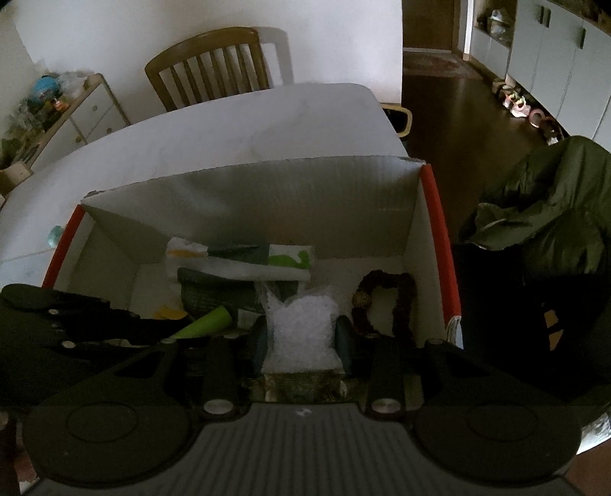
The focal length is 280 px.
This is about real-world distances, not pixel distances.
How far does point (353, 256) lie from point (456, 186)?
1245mm

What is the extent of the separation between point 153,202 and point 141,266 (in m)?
0.115

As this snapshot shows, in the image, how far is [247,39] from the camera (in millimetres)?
756

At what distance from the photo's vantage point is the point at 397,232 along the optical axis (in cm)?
20.5

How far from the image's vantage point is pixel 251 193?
18.6 centimetres

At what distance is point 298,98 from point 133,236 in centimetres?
31.8

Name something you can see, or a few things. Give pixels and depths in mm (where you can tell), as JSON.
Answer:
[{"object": "clear crinkled plastic bag", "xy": [301, 327]}, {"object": "white-green packet", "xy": [240, 260], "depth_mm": 191}, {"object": "white table", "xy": [244, 129], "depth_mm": 376}, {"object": "brown scrunchie", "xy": [386, 301], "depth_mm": 209}, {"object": "cluttered sideboard", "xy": [57, 114]}, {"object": "wooden chair", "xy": [214, 64], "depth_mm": 865}]

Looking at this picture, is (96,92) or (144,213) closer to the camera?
(144,213)

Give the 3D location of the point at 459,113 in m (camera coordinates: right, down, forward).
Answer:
(1.017, -0.922, 1.498)

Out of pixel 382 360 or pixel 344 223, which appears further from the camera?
pixel 344 223

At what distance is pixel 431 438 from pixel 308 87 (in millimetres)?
484

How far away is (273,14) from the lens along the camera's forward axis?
771 mm

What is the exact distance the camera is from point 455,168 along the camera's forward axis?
4.157 ft

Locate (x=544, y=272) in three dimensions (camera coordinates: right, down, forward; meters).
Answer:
(0.446, 0.033, 0.387)

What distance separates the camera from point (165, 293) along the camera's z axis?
253mm

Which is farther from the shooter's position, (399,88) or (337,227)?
(399,88)

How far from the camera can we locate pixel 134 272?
0.883 feet

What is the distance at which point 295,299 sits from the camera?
0.145m
